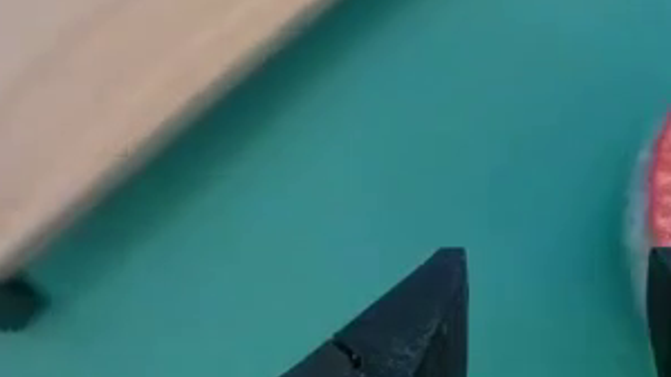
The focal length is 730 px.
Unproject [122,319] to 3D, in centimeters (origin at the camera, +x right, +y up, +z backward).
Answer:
(-6.2, -3.9, -23.8)

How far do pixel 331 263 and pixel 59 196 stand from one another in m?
0.082

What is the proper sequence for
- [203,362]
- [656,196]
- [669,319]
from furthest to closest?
[203,362], [656,196], [669,319]

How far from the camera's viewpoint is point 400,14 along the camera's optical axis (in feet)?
0.885

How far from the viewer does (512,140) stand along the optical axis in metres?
0.257

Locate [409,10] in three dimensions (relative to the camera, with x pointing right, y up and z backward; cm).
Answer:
(2.8, 6.7, -27.0)

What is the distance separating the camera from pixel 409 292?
89 millimetres

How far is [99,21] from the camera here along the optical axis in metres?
0.221

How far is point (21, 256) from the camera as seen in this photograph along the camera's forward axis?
0.670 feet

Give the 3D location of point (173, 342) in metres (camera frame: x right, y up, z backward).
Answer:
(-0.047, -0.046, -0.237)

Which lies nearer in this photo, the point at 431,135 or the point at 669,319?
the point at 669,319

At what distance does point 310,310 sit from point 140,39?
9.6cm

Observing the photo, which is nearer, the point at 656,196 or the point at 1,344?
the point at 656,196

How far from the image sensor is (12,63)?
21.7 cm

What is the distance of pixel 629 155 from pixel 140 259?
6.73 inches

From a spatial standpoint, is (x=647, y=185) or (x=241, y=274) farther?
(x=241, y=274)

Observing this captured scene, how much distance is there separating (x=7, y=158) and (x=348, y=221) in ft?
0.321

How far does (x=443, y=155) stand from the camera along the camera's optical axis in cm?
25.5

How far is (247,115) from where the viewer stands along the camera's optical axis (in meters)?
0.258

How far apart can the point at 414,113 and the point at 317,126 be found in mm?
34

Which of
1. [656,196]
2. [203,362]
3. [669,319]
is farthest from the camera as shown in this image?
[203,362]

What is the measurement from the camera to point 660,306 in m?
0.093

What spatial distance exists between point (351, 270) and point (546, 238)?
0.068 meters
